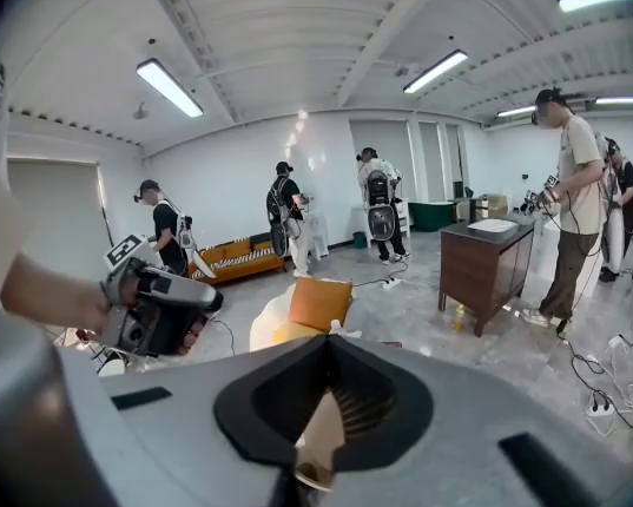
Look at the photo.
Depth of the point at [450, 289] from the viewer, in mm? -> 1239 mm, roughly.
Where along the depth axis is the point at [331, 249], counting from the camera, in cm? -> Maybe 380.6 cm.
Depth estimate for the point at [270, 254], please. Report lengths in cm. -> The camera is 301.7 cm from the point at [270, 254].
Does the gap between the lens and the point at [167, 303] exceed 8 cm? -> yes
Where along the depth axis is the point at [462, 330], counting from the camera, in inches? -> Depth: 43.7 in.
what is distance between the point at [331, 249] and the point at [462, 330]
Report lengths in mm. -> I'd say 2912 mm.
